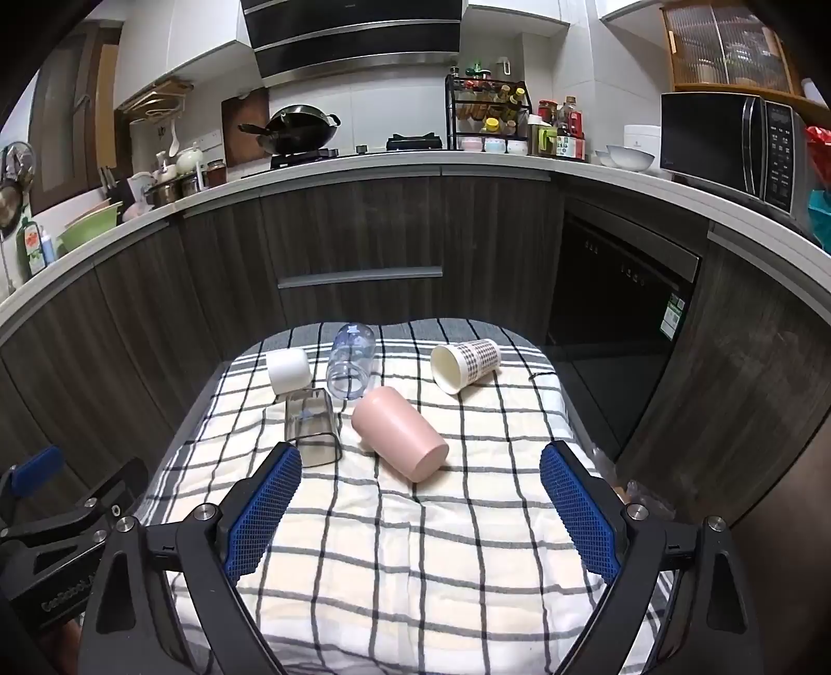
Prompt: Assuming the axes x right, y down, z forward, what is the location of the wok in cm relative to the camera?
Response: (-45.4, -82.3, 88.4)

